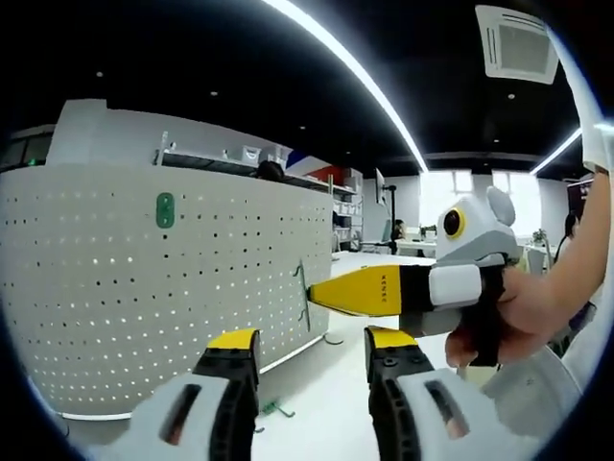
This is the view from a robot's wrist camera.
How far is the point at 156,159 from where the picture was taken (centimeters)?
around 185.9 cm
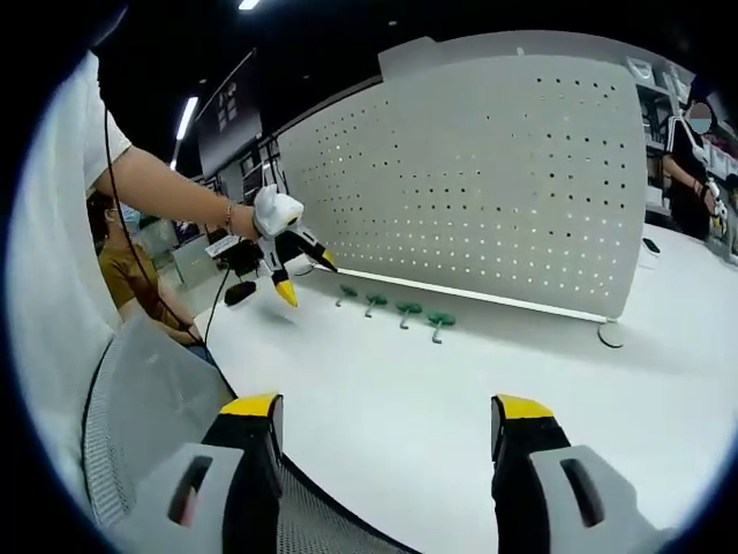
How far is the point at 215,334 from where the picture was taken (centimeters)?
around 43.2 cm
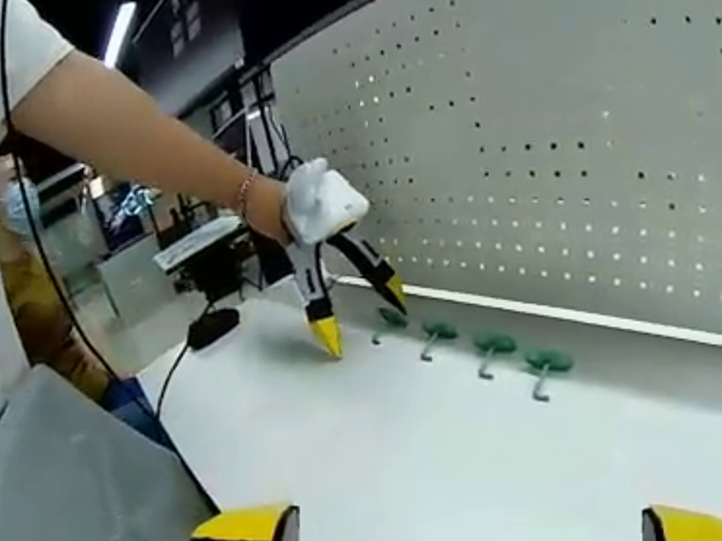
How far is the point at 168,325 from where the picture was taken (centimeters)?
around 328.3 cm
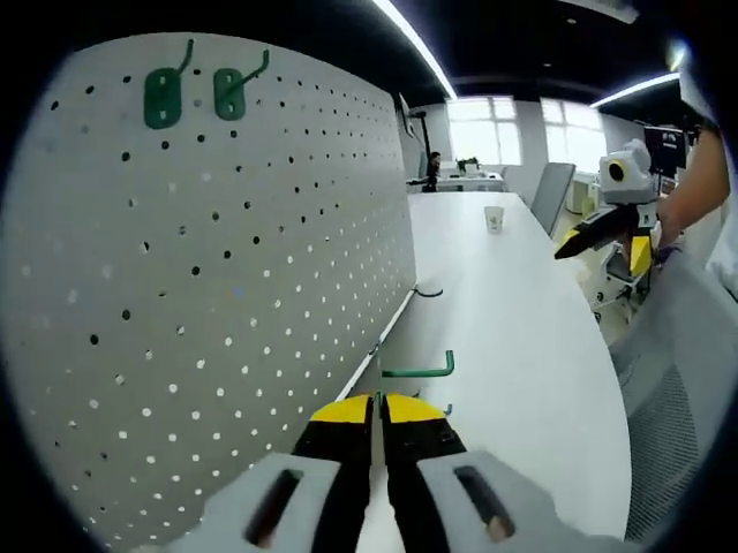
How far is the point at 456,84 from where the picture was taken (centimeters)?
around 380.6 cm
